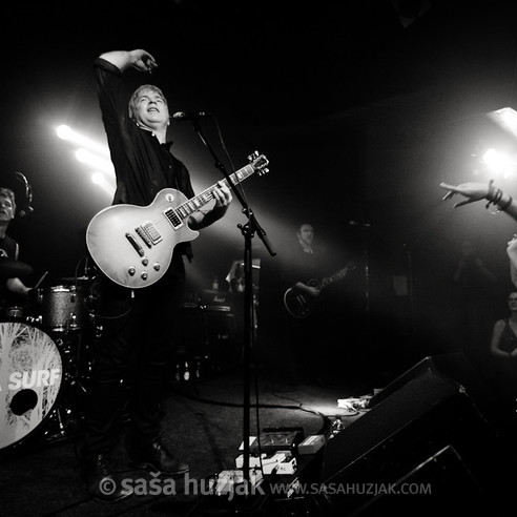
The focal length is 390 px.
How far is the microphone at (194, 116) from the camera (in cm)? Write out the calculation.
Opposite edges: (171, 116), (212, 116)
Physical span parallel to the image plane: about 22.3 cm
Span in the image = 212 - 171 = 41 px
Distance from the camera = focal length * physical span / span in the image = 390 * 22.3 / 41 = 212.1 cm
